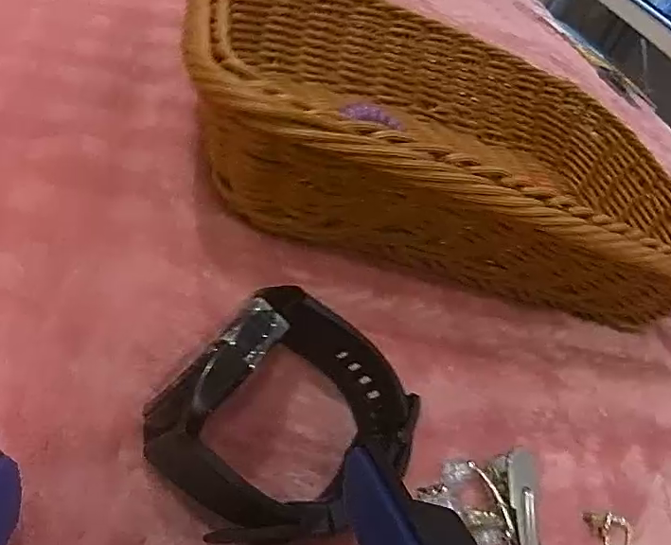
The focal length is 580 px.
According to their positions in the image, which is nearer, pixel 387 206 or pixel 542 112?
pixel 387 206

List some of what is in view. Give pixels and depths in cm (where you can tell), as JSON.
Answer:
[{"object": "black watch", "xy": [281, 421], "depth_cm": 15.6}, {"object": "wicker basket", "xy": [423, 184], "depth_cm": 17.0}, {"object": "purple hair tie", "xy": [366, 114]}]

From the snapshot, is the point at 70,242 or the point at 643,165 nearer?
the point at 70,242

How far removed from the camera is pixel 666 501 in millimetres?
207

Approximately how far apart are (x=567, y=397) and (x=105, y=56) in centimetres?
26.1

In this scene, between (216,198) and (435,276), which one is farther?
(435,276)

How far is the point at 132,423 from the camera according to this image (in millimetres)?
134

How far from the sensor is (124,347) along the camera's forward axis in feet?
0.49

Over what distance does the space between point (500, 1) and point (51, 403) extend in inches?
43.35

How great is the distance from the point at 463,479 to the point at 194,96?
200mm

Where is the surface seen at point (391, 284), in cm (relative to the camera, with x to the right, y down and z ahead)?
(2.1, 0.4, 22.0)

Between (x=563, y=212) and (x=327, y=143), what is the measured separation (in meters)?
0.09

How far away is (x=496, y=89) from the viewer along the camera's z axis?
347 mm

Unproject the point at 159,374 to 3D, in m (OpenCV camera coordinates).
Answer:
(-0.046, 0.027, 0.149)

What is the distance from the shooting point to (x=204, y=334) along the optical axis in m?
0.17

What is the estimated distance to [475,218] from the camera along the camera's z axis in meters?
0.20

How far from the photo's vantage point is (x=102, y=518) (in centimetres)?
11.4

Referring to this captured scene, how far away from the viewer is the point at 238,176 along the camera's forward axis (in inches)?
7.52
